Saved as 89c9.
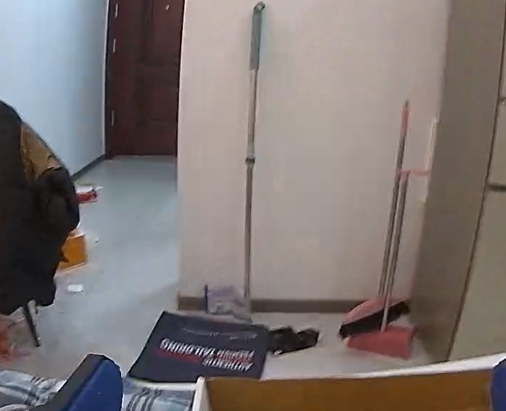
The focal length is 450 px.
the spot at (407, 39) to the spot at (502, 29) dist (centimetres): 47
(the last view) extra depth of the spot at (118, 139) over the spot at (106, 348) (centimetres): 272
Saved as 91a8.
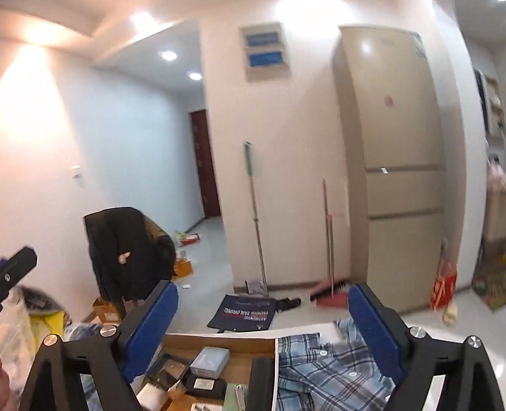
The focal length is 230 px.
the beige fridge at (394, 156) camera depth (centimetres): 100
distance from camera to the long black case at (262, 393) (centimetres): 25
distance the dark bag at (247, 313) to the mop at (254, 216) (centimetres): 70
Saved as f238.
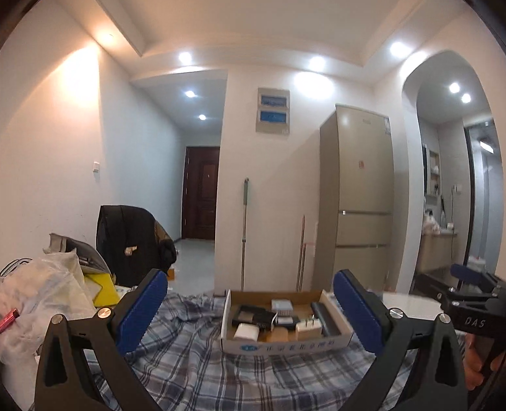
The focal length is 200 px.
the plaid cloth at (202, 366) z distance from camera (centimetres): 23
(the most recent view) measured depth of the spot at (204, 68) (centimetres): 178
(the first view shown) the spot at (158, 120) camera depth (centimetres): 414
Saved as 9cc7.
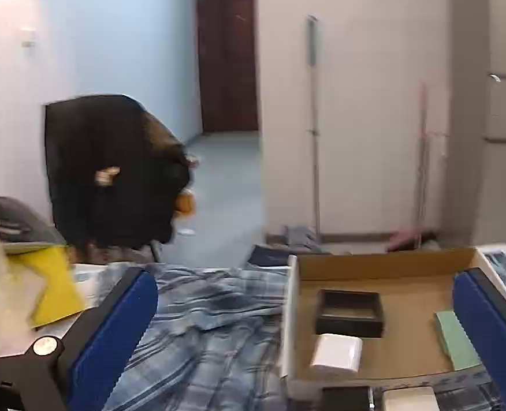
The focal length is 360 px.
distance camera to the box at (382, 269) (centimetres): 41
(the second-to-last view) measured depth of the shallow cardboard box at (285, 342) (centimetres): 27
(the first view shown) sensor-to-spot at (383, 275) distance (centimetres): 149
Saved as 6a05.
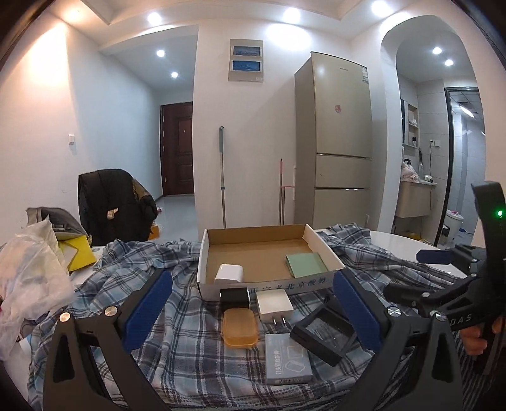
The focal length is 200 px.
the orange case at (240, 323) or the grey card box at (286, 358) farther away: orange case
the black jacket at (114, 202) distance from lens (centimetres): 114
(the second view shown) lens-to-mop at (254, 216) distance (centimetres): 167
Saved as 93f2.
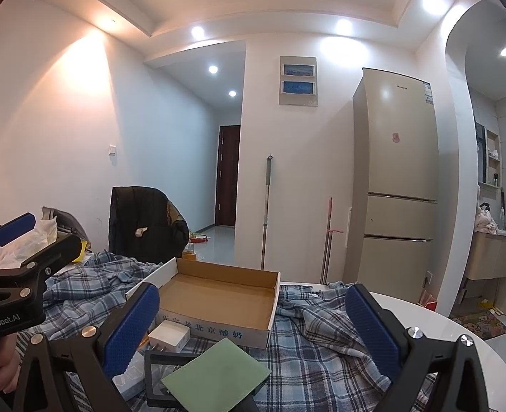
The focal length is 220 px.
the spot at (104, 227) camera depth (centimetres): 178
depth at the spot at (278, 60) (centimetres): 166
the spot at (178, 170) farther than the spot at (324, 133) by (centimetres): 152
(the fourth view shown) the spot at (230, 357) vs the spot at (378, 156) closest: spot at (230, 357)
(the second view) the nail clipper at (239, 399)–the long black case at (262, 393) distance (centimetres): 4
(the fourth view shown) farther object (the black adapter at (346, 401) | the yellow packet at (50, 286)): yellow packet
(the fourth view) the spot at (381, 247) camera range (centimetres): 177
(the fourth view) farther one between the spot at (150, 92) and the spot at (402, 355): spot at (150, 92)
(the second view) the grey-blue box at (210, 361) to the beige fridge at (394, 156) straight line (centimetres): 117
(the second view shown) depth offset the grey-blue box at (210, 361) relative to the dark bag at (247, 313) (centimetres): -123
